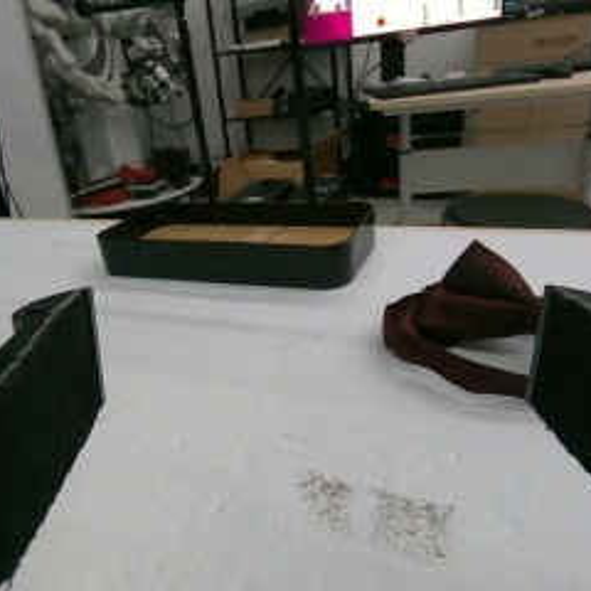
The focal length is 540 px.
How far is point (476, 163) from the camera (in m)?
1.795
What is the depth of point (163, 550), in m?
0.171
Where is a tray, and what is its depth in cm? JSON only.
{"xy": [240, 254], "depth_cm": 35.3}
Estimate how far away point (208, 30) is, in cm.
300.1
